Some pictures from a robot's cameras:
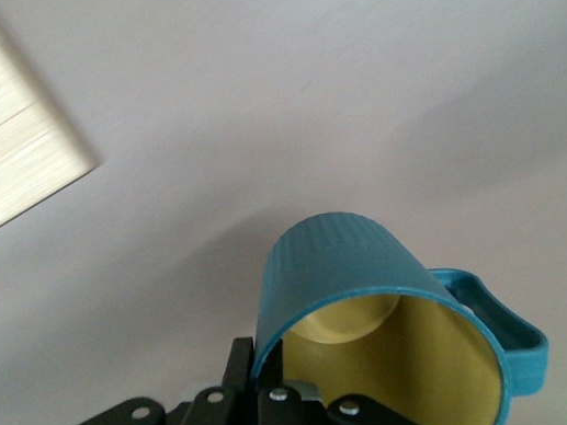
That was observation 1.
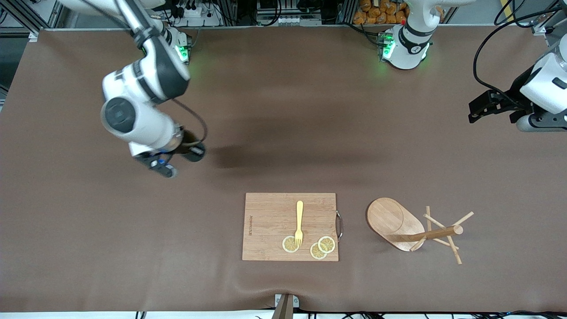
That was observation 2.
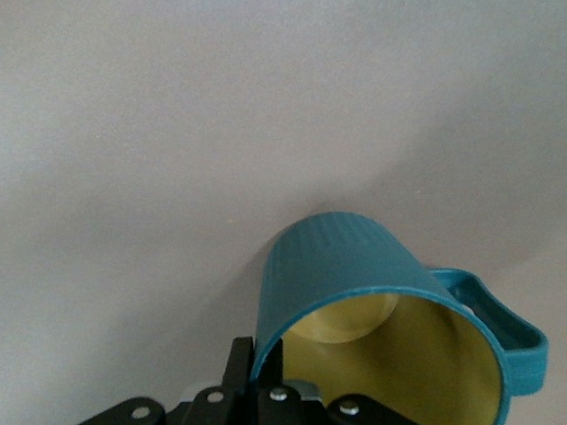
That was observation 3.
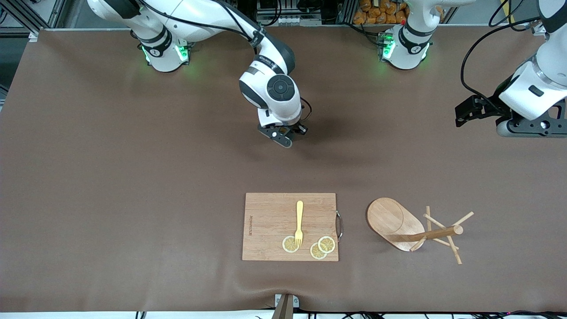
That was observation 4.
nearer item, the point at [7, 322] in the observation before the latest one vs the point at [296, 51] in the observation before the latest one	the point at [296, 51] in the observation before the latest one
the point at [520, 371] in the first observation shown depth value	15 cm
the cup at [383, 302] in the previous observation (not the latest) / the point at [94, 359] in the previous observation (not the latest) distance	17 cm
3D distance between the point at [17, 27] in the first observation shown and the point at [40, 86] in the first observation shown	4 cm
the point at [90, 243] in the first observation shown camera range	37 cm
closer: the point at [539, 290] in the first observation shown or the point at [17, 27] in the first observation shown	the point at [17, 27] in the first observation shown
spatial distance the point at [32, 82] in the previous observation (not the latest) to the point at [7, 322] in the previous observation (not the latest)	14 cm
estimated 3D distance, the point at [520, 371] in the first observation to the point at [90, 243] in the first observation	34 cm
